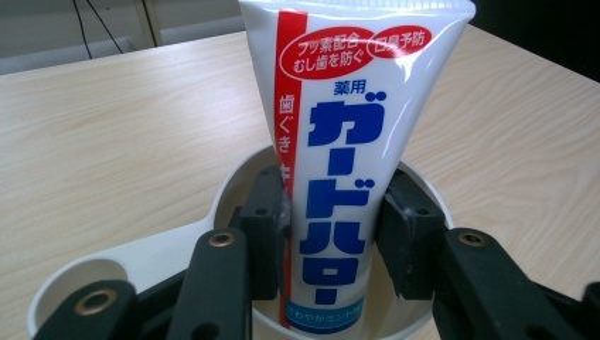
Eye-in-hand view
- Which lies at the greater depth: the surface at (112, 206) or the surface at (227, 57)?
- the surface at (227, 57)
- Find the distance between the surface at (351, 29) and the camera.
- 7 cm
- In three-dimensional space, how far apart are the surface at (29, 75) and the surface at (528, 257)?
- 45 cm
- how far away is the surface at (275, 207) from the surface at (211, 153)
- 18 cm
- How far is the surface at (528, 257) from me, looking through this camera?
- 20 cm
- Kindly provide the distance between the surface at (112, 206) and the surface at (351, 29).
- 20 cm
